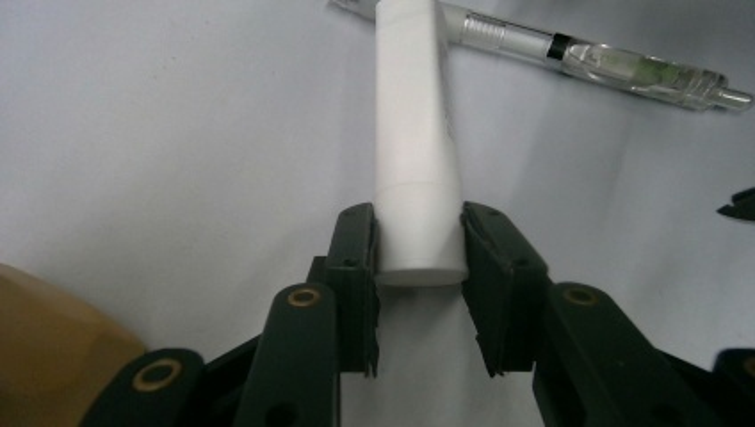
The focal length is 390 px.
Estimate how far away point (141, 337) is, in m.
0.108
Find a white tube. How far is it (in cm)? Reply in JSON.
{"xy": [417, 189], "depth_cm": 8.4}
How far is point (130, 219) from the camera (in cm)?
11.9
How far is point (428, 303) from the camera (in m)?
0.109
